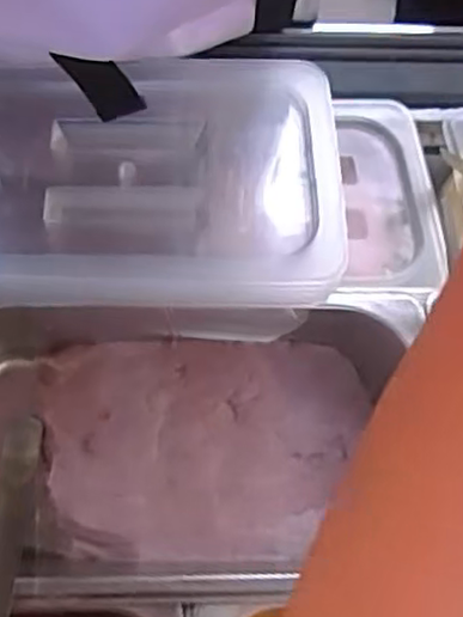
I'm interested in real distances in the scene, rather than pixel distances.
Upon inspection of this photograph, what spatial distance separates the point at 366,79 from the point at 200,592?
1.280 ft

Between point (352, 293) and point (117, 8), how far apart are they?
30.3cm

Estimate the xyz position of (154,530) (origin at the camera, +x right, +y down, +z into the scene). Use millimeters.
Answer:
(-52, 142, 540)

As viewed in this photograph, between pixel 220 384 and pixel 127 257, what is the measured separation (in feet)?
0.405

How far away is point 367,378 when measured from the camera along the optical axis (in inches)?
23.55

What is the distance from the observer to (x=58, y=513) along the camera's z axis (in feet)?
1.753

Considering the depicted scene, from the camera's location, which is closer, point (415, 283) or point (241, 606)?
point (241, 606)

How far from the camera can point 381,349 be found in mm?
600

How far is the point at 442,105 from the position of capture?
617 mm

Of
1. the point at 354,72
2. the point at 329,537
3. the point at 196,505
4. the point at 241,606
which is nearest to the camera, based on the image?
the point at 329,537

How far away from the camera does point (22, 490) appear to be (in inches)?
21.50

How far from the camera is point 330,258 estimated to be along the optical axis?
1.572ft

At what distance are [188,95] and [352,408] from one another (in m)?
0.250

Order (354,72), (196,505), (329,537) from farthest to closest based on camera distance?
(354,72) > (196,505) > (329,537)

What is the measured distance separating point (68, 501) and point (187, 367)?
0.393 ft

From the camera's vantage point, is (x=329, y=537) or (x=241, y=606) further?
(x=241, y=606)

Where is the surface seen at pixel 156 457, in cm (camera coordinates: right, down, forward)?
(-5.3, 9.8, 55.1)

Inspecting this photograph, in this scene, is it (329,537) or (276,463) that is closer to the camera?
(329,537)

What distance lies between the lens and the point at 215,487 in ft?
1.810

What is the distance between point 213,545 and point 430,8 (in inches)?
39.69

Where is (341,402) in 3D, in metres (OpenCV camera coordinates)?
(0.075, 0.063, 0.587)

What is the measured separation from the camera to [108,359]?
563mm

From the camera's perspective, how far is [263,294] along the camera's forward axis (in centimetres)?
49.4
